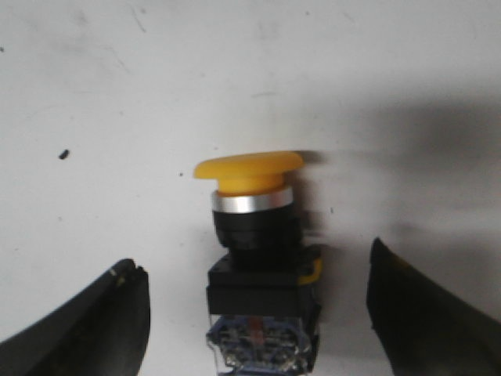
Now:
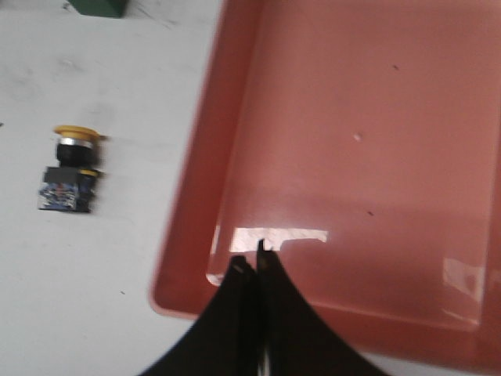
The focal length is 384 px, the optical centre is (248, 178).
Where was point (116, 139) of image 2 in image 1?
[336, 155]
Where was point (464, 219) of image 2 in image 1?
out of view
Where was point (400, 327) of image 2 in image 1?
out of view
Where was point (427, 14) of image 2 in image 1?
out of view
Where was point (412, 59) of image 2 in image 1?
out of view
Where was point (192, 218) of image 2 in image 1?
out of view
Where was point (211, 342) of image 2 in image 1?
on the gripper
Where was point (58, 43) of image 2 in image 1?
out of view
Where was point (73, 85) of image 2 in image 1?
[196, 33]
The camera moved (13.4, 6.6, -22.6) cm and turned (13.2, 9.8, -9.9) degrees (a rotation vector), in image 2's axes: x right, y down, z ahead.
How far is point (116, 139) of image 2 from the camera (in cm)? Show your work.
Same point in image 1: (336, 155)
Lens distortion: small
With the camera's turn undone = (336, 155) rotated by (-13.2, -9.8, 9.9) degrees = (265, 253)
Disparity in x = 265 − 116 = 149 px
Pixels from centre = 265 − 248 = 17 px
Depth = (focal length × move right − pixels from centre × move ahead) / disparity = (384 × 13.4 − 17 × (-22.6)) / 149 = (5145.6 − (-384.2)) / 149 = 5529.8 / 149 = 37.1 cm
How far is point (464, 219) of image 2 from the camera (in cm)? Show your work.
Same point in image 1: out of view, so can't triangulate
Depth by eye ≈ 31.1 cm
